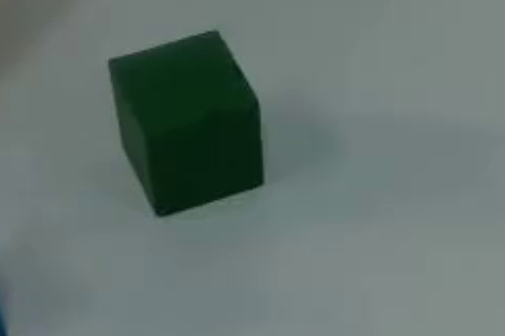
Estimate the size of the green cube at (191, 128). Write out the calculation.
Real size ≈ 6.5 cm
Endpoints: (168, 45), (212, 200)
Apparent size = sqrt((212 - 168)^2 + (200 - 45)^2) = 161 px
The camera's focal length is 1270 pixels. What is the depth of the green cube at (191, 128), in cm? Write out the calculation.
Depth = focal length * real size / apparent size = 1270 * 6.5 / 161 = 51.3 cm
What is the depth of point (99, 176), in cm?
54.7
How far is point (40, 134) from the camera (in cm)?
56.4
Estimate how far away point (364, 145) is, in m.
0.553
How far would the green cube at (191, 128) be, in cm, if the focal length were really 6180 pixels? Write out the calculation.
Depth = focal length * real size / apparent size = 6180 * 6.5 / 161 = 249.5 cm
